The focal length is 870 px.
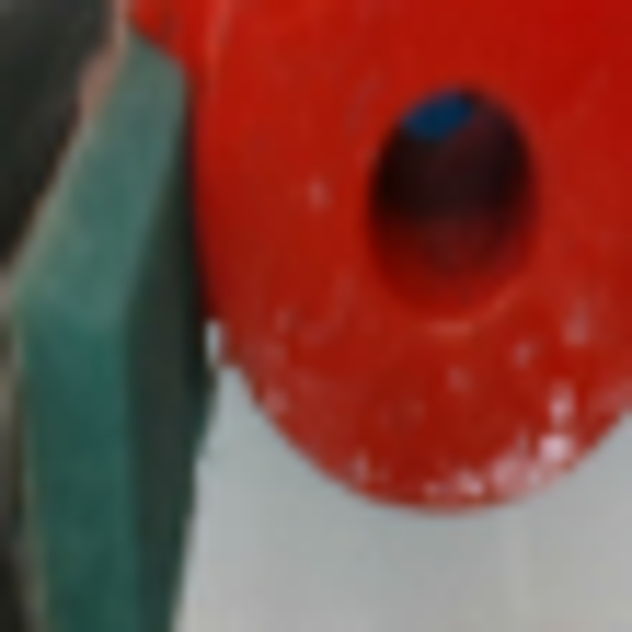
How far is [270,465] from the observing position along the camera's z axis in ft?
1.195

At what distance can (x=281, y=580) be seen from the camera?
37.8 centimetres

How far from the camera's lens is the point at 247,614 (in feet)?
1.253

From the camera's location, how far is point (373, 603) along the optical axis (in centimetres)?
38.1

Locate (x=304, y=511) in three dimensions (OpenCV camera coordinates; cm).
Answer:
(-0.5, 8.4, 37.0)

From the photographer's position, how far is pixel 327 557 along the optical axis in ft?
1.231

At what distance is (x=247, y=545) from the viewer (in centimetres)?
37.4

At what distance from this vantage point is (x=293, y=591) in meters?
0.380

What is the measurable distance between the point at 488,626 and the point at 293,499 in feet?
0.366

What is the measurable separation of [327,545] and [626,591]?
0.466ft

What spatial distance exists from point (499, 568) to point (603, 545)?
0.157 ft

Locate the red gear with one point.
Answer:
(419, 189)

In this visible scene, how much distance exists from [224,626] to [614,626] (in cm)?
18.5

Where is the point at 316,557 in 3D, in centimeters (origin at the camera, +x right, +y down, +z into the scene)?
(0.0, 10.6, 37.5)

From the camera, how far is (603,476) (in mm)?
361
